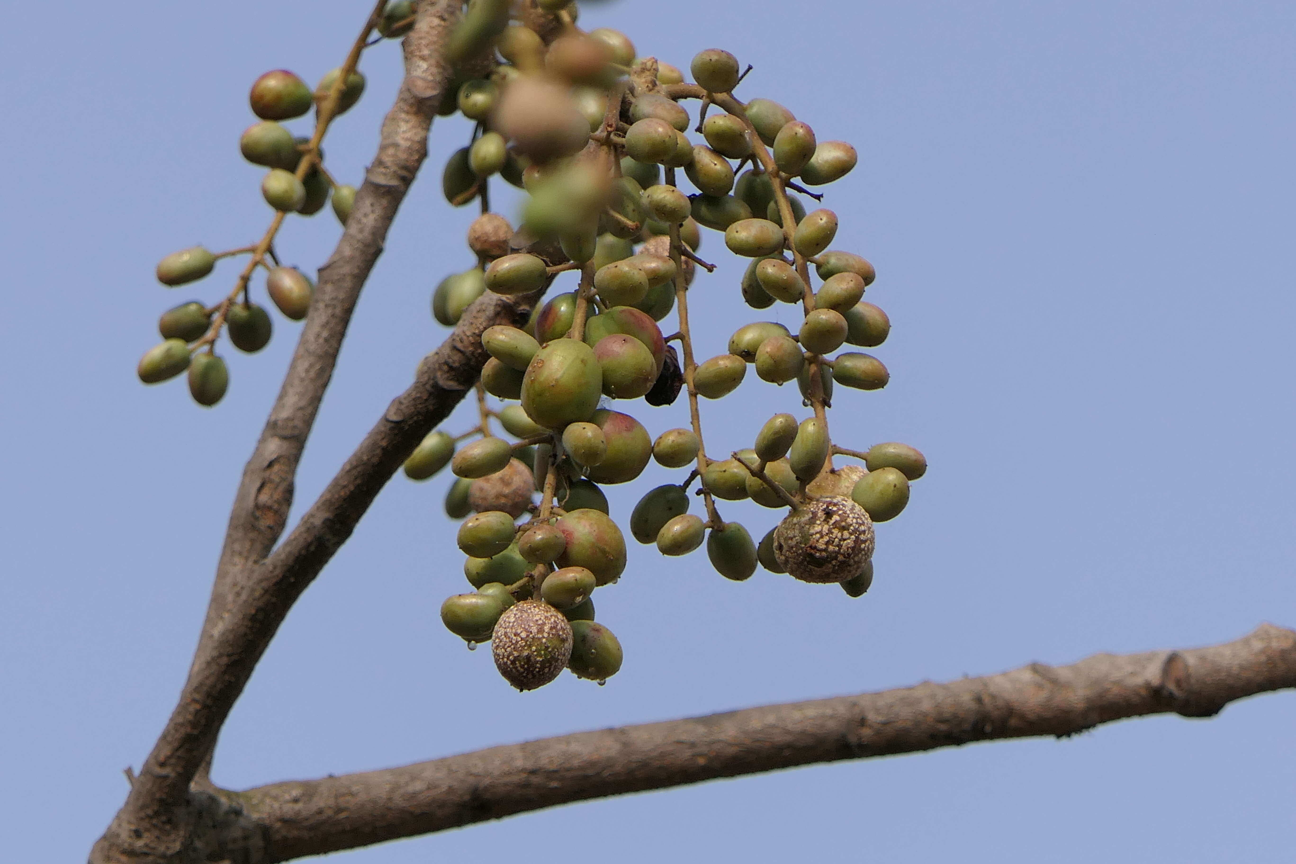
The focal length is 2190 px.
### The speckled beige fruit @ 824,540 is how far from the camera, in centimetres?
36.1

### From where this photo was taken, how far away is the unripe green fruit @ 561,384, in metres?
0.356

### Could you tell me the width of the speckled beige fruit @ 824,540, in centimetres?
1.7

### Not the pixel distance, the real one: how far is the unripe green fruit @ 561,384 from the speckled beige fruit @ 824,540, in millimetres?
51

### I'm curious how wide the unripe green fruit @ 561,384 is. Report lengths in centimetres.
1.5

